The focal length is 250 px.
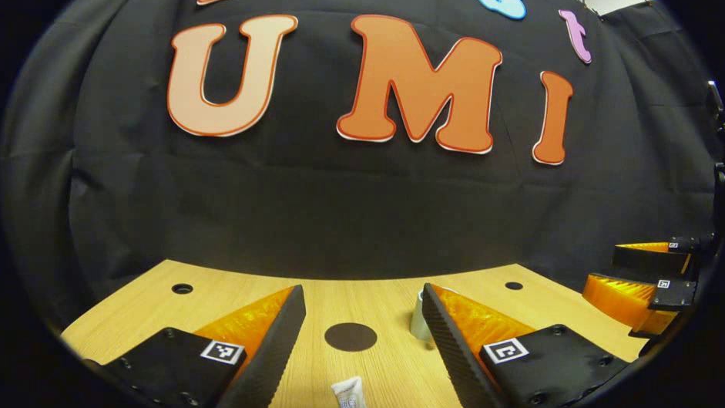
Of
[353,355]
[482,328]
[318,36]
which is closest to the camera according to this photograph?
[482,328]

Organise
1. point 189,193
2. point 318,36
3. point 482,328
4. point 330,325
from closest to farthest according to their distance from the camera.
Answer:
1. point 482,328
2. point 330,325
3. point 318,36
4. point 189,193

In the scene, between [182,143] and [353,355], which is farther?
[182,143]

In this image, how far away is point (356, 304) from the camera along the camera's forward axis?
454mm

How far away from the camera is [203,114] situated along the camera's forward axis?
0.463 metres

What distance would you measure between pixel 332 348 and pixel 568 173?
2.925 feet

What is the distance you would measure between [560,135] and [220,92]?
3.200 feet

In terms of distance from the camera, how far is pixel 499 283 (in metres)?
0.513

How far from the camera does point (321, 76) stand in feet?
1.555

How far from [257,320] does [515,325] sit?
0.119 m

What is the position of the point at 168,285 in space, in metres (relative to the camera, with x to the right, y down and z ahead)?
(-0.407, 0.212, 0.376)

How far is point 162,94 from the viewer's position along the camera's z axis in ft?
1.413

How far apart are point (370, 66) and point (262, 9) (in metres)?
0.348

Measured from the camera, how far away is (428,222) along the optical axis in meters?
0.610

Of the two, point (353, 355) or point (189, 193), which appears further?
point (189, 193)

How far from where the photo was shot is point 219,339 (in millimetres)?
76

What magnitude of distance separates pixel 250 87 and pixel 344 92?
0.720ft

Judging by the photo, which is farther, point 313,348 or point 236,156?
point 236,156

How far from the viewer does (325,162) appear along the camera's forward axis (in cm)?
54.4

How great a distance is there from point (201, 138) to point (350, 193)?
1.312 feet

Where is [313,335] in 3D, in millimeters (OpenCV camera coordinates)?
(-76, 236, 333)

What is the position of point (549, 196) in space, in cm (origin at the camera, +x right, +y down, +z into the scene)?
(61.5, -1.0, 64.1)

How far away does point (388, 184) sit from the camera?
1.884ft
